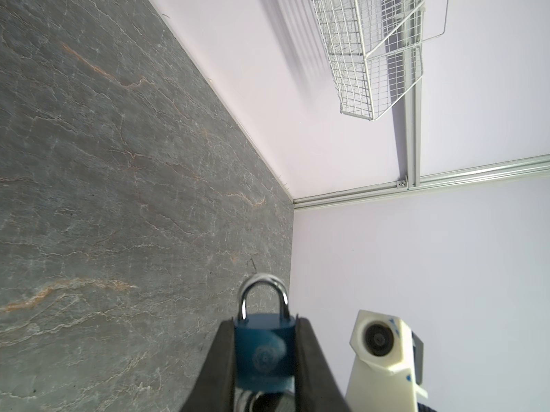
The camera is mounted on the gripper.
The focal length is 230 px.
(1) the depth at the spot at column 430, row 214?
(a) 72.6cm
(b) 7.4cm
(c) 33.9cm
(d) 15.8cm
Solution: (a)
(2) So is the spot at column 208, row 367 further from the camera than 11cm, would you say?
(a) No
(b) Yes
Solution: (a)
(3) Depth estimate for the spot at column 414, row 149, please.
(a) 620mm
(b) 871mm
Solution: (a)
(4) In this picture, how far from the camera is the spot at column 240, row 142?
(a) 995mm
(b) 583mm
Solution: (b)
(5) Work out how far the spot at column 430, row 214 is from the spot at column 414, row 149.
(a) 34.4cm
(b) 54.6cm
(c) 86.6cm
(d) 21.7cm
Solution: (d)
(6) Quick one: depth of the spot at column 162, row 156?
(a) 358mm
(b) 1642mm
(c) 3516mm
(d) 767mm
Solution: (a)
